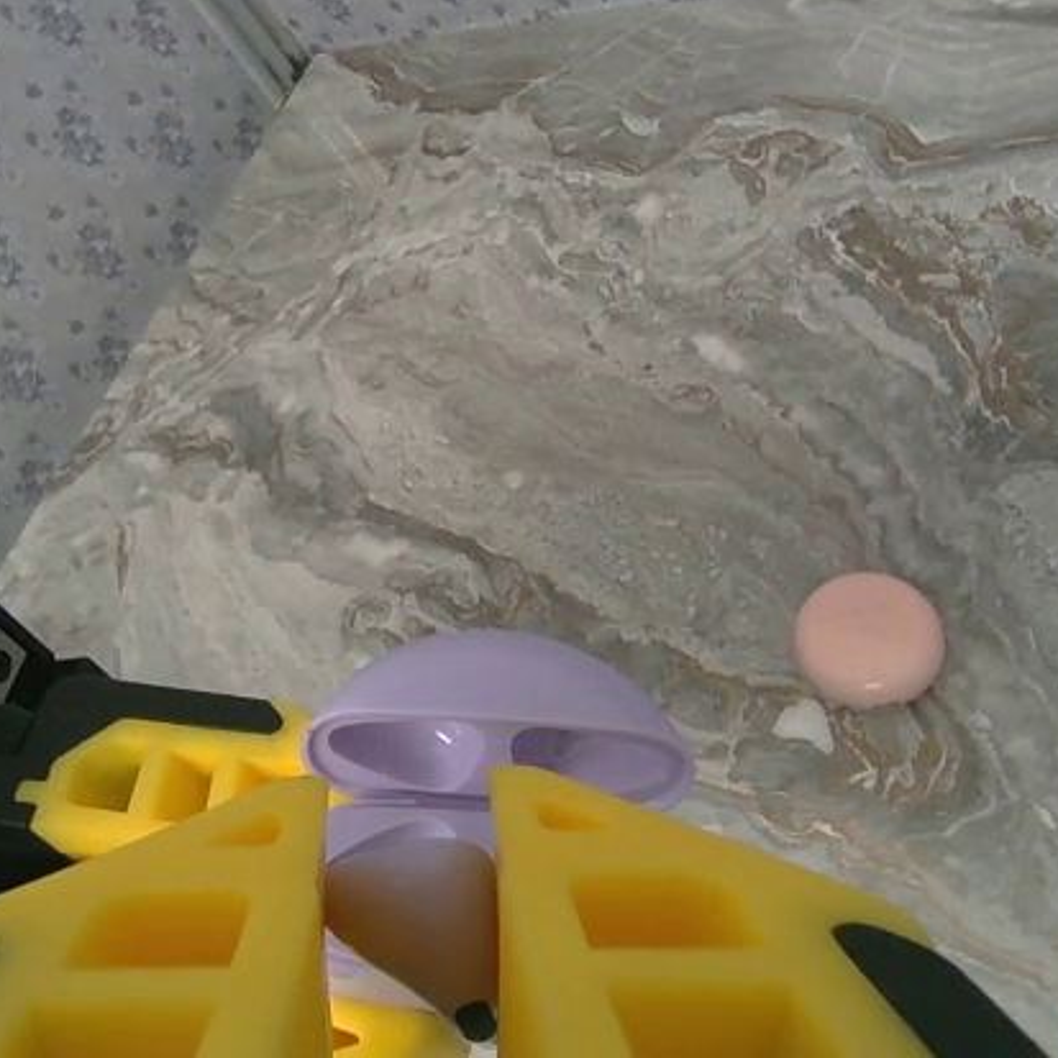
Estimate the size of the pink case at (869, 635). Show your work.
Real size ≈ 4.8 cm
Edge pixels: (869, 572), (869, 708)
Size in the image = 708 − 572 = 136 px
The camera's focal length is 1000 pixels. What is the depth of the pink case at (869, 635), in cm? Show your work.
Distance = focal length × real size ÷ size in the image = 1000 × 4.8 ÷ 136 = 35.3 cm
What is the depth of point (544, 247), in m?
0.566
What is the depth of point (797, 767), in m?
0.359
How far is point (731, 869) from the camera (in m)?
0.071
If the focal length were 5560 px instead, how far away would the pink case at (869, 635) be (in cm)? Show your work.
Distance = focal length × real size ÷ size in the image = 5560 × 4.8 ÷ 136 = 196.2 cm
